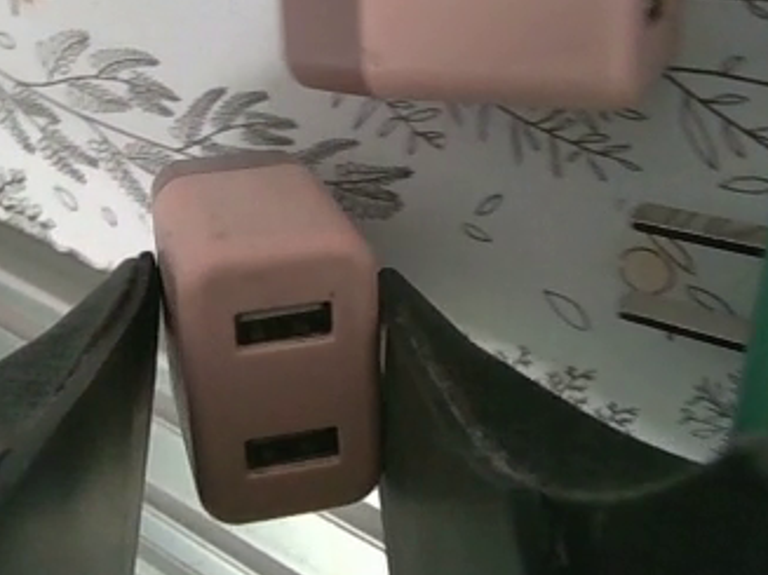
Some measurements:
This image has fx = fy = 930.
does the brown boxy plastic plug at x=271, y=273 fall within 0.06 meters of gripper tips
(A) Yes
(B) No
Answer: A
